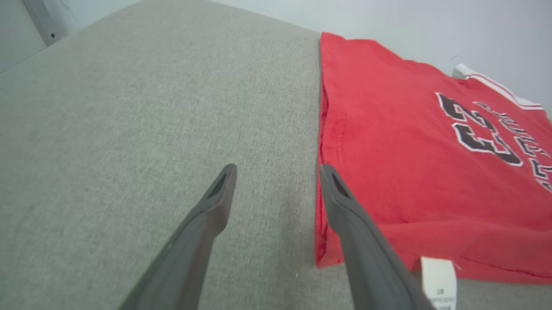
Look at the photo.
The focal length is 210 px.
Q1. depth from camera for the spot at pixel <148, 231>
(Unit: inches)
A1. 4.3 in

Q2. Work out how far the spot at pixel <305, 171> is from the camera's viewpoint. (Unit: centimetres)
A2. 14.4 cm

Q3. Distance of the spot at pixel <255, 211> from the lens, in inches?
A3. 4.9 in

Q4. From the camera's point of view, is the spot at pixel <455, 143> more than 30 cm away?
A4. No

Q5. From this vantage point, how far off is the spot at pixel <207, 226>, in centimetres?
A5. 7.3 cm

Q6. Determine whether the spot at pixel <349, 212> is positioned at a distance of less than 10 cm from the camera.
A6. Yes

